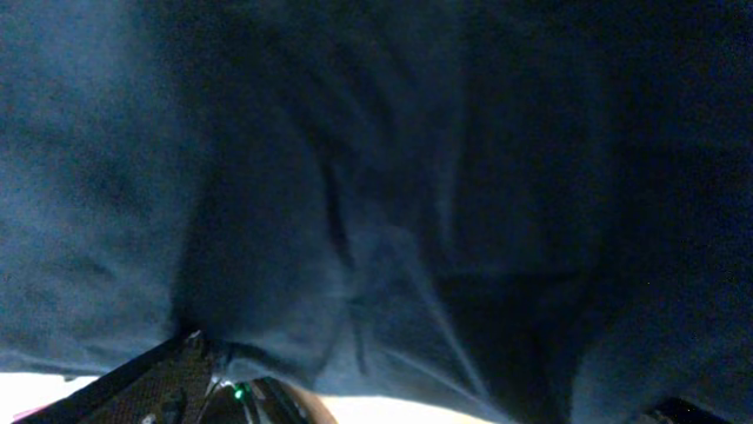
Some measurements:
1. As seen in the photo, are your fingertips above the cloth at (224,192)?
No
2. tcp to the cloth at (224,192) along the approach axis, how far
About 0.03 meters
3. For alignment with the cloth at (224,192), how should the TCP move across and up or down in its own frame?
Left 0.04 meters, up 0.03 meters
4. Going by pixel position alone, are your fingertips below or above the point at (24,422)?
Above
